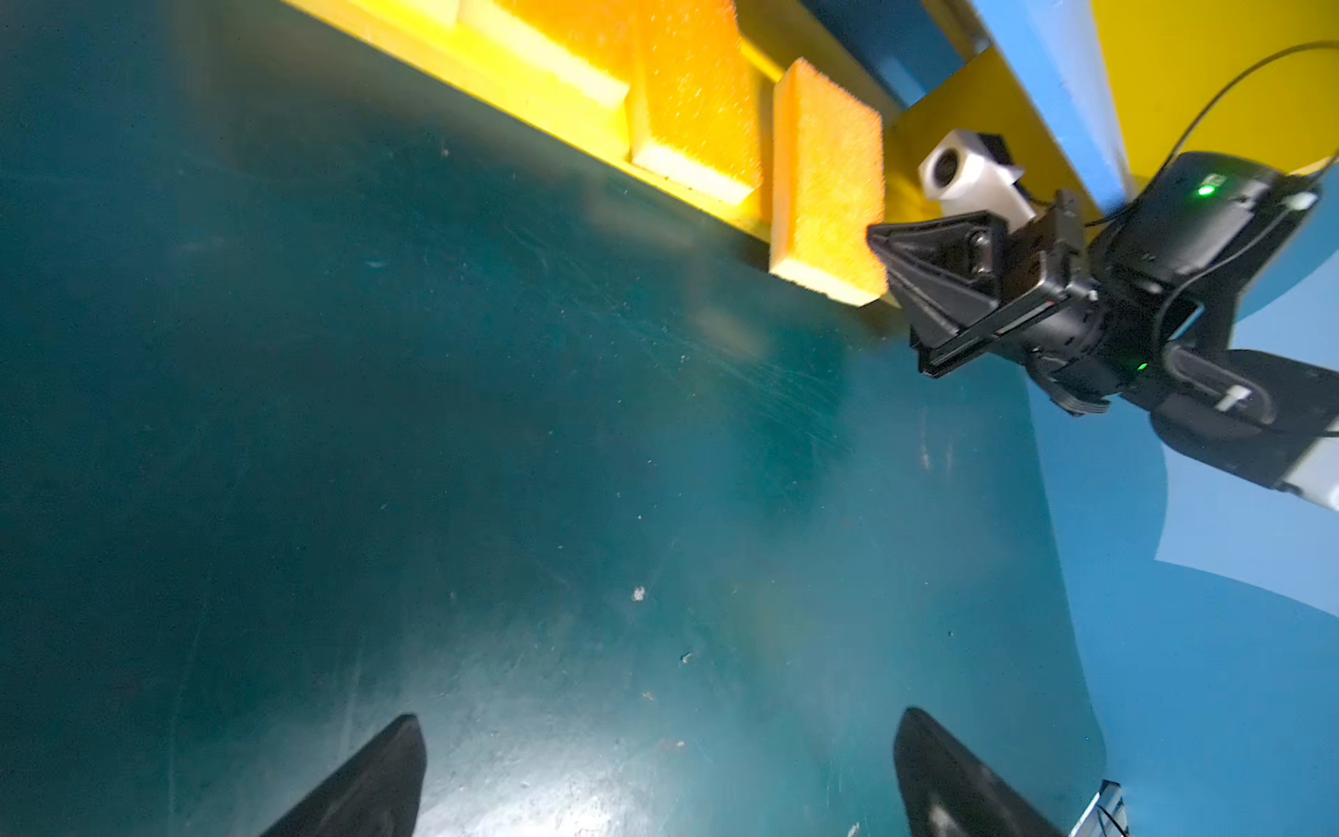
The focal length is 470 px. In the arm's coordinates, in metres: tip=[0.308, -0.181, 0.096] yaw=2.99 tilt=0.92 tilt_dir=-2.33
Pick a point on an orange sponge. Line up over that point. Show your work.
Orange sponge: pixel (569, 36)
Spot straight below the gripper: (503, 666)
Error right in the image: about -0.005 m (as if seen from straight overhead; perspective puts the point's pixel right of the landing spot)
Error up in the image: about 0.219 m
Image right, in the arm's axes = (cos(yaw), sin(yaw)) = (cos(2.99), sin(2.99)) = (-0.989, 0.151)
Image up, in the arm's axes = (-sin(yaw), cos(yaw)) = (-0.151, -0.989)
Move = error right * image right + error up * image up = -0.005 * (-0.989, 0.151) + 0.219 * (-0.151, -0.989) = (-0.028, -0.217) m
Target = tip + move = (0.308, -0.181) + (-0.028, -0.217) = (0.280, -0.398) m
Distance to move = sqrt((-0.028)^2 + (-0.217)^2) = 0.219 m
Lined up to begin with (within 0.02 m)? 0.219 >= 0.02, so no
